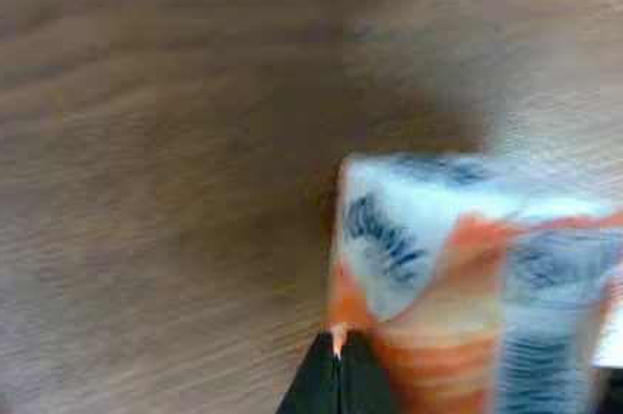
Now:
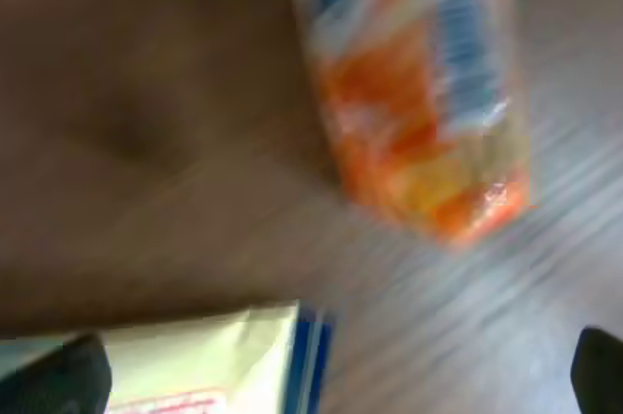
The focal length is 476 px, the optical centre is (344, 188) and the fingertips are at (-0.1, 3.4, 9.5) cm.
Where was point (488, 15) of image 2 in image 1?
[573, 368]
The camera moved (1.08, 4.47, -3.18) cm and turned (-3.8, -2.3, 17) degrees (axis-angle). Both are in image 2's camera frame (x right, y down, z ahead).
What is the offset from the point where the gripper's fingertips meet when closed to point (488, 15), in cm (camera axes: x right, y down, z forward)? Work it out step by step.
In image 1: (573, 368)
Lens distortion: small
With the camera's turn undone = (573, 368) rotated by (3.8, 2.3, -17) degrees = (631, 260)
Shift in y = 260 - 15 = 245 px
Pixels from centre = 260 - 188 = 72 px
Depth = (focal length * move down - pixels from centre * move ahead) / shift = (476 * 4.47 - 72 * (-3.18)) / 245 = (2127.72 - (-228.96)) / 245 = 2356.68 / 245 = 9.6 cm
Right of the camera = (x - centre x) * depth / focal length = (488 - 344) * 9.6 / 476 = 2.9 cm
Down from the camera = (y - centre y) * depth / focal length = (15 - 188) * 9.6 / 476 = -3.5 cm
From the fingertips = (right, down, depth) - fingertips = (2.9, -3.5, 9.6) - (-0.1, 3.4, 9.5) = (3.0, -6.9, 0.1) cm
Between the fingers? no
